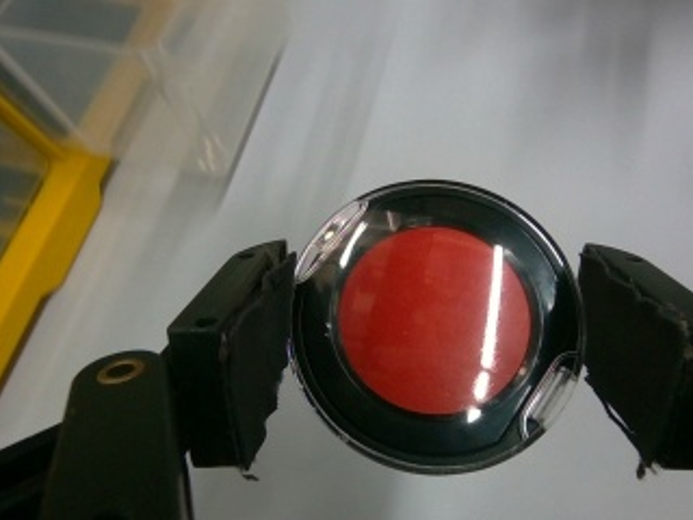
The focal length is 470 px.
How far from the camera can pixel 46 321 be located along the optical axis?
9.61 inches

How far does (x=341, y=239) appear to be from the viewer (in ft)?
0.29

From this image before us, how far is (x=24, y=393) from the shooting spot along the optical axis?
9.09 inches

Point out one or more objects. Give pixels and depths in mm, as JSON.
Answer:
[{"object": "round black case", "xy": [434, 319], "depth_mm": 82}]

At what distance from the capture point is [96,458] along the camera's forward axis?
5.4 cm

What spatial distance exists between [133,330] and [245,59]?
0.482 feet

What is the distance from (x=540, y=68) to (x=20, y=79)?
26.0 cm

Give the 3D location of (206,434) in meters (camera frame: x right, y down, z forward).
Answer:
(-0.021, 0.026, 0.072)

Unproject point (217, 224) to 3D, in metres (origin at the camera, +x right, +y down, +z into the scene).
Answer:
(-0.067, -0.019, 0.256)

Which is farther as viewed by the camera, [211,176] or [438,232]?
[211,176]

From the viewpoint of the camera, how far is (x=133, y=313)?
9.47 inches

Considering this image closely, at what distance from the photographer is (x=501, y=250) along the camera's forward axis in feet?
0.28

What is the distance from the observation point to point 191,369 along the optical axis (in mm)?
69

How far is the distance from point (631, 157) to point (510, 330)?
219mm

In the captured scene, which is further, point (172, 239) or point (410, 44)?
point (410, 44)

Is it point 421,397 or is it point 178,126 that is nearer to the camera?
point 421,397

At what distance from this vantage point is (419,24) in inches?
11.69
